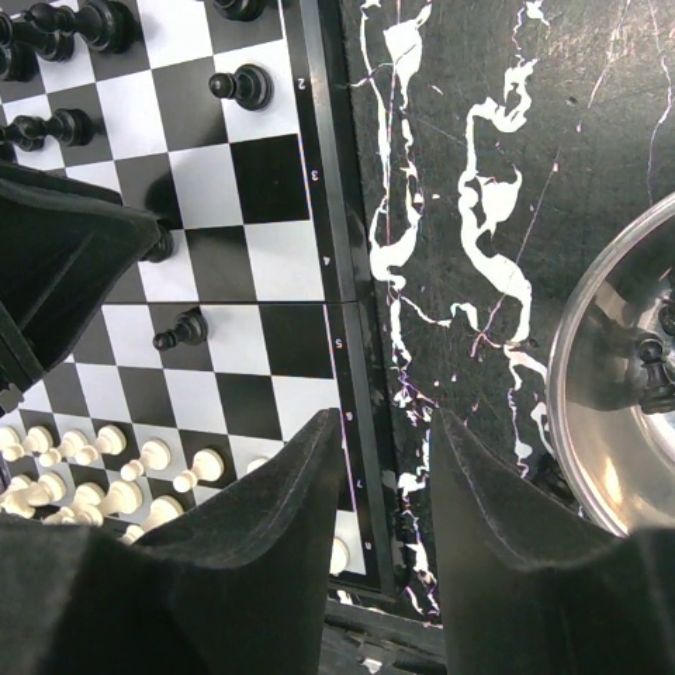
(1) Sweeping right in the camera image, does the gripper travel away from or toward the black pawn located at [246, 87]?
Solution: Away from.
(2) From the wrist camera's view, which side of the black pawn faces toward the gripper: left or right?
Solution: Right.
